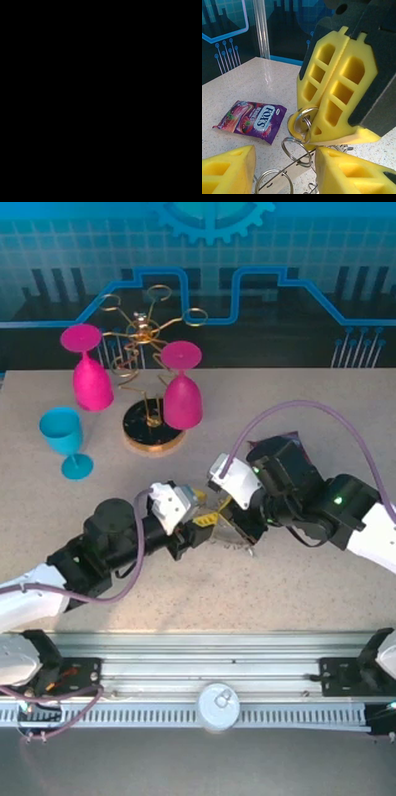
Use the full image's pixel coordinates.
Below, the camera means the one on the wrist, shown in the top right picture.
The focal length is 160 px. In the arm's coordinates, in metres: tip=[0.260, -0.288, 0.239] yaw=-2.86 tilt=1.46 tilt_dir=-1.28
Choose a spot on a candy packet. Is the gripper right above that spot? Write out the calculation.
Candy packet: at (252, 120)
Spot straight below the gripper: (286, 171)
Offset right in the picture ≈ -0.094 m
Offset up in the picture ≈ 0.241 m
Picture right, in the arm's axes = (cos(yaw), sin(yaw)) = (cos(-2.86), sin(-2.86)) = (-0.961, -0.278)
Picture up, in the arm's axes = (-sin(yaw), cos(yaw)) = (0.278, -0.961)
Move = offset right · picture right + offset up · picture up = -0.094 · (-0.961, -0.278) + 0.241 · (0.278, -0.961) = (0.157, -0.205) m
Goal = tip + move = (0.260, -0.288) + (0.157, -0.205) = (0.417, -0.493) m
Length of the move = √(0.157² + (-0.205)²) = 0.258 m
Lined up (within 0.02 m)? 0.258 ≥ 0.02, so no
